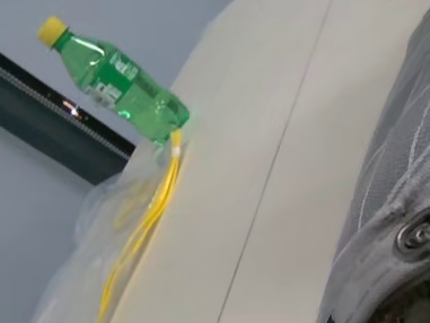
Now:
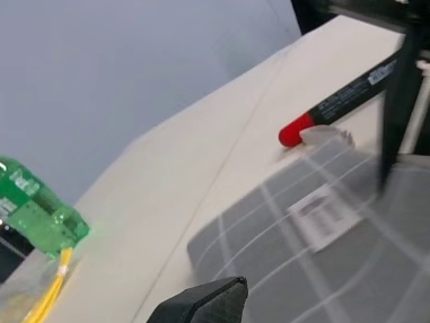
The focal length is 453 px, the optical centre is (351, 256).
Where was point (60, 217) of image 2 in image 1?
[161, 102]
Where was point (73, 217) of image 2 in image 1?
[173, 101]
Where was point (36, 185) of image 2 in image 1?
[135, 69]
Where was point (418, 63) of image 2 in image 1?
out of view
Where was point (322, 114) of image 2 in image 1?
out of view
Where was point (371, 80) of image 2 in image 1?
out of view
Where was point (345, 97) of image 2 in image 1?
out of view
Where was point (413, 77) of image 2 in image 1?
out of view
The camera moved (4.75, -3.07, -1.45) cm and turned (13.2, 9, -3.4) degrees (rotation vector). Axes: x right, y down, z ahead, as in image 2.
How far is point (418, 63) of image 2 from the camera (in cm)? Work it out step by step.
Match in image 1: out of view, so can't triangulate
Depth ≈ 19.0 cm
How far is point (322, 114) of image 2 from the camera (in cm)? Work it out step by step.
Match in image 1: out of view, so can't triangulate
Depth ≈ 36.6 cm
